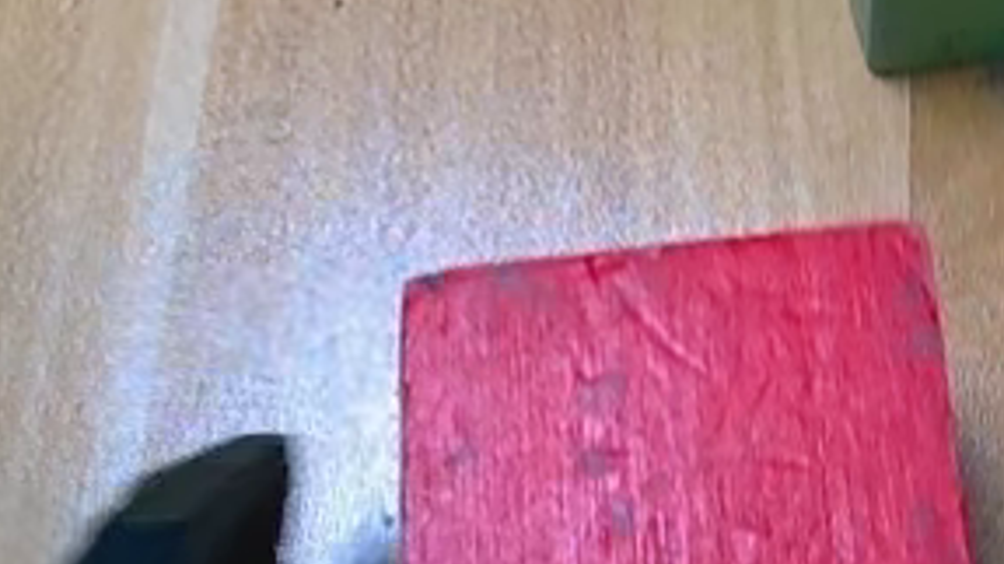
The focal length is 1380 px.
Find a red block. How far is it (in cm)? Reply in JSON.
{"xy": [687, 509], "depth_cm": 10.0}
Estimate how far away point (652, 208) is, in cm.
14.8
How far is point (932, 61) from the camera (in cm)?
14.5
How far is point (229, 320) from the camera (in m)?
0.15
